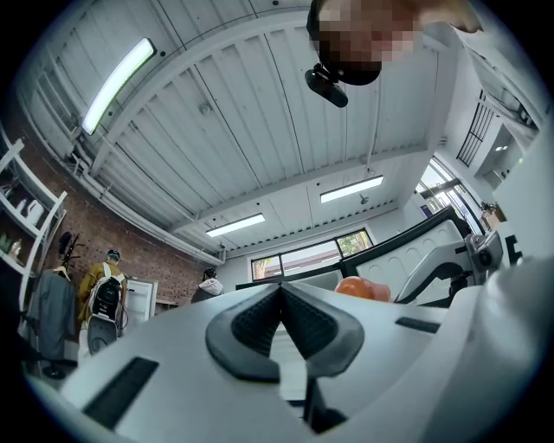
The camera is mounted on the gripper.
Q1. Work out whether the spot at x=238, y=240 or the spot at x=190, y=294 is the more distant one.
A1. spot at x=238, y=240

Q2. From where this photo was taken, how far away is the spot at x=212, y=105? (Unit: meters) A rough figure will do. Digits only.
A2. 1.1

Q3. Say how far the spot at x=173, y=223 is from the spot at x=212, y=105. (Unit: meters) A rough figure will do. Digits only.
A3. 2.5

Q4. The spot at x=186, y=262 is how far from the camera? (Unit: meters) A rough figure will do. Digits only.
A4. 2.7

Q5. What's the 3D distance the spot at x=238, y=240 to the spot at x=190, y=294? (Unit: meters) A rough figure will do. Digits only.
A5. 1.8

Q6. the camera and the spot at x=267, y=227 more than 2 metres apart? (Y/N)
A6. Y

Q7. I'd like the distance from the camera to the spot at x=173, y=223. (Unit: meters) A rough figure will do. Digits only.
A7. 2.4

